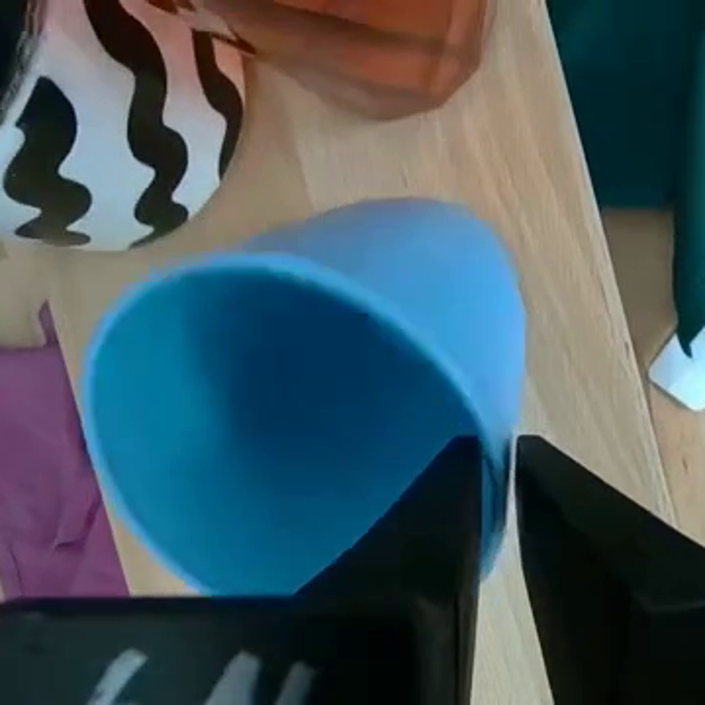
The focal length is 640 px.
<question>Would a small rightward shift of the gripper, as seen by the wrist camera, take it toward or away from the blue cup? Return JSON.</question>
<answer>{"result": "away from"}</answer>
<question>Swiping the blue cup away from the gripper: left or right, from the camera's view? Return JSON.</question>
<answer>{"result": "left"}</answer>
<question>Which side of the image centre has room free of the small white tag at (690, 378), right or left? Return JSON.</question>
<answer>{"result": "left"}</answer>
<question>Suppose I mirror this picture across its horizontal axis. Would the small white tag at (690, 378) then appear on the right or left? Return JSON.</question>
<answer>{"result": "right"}</answer>
